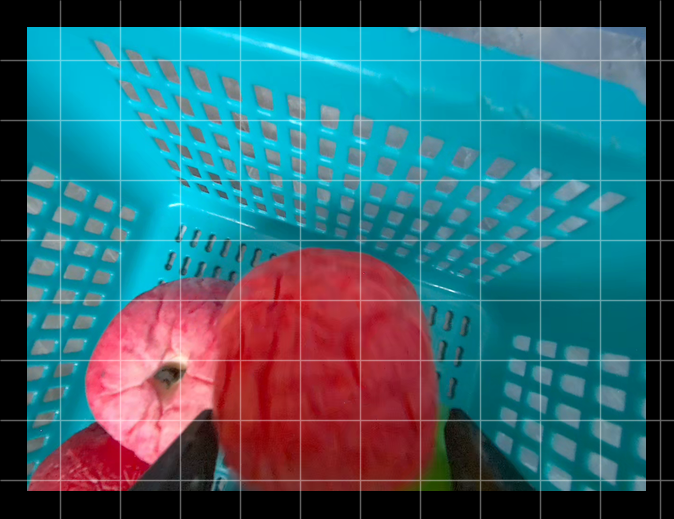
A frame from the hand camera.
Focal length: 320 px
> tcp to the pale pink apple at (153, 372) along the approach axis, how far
Still 0.017 m.
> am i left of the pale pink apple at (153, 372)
no
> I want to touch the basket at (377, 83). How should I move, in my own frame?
The move is 0.011 m right, 0.087 m up and 0.028 m forward.
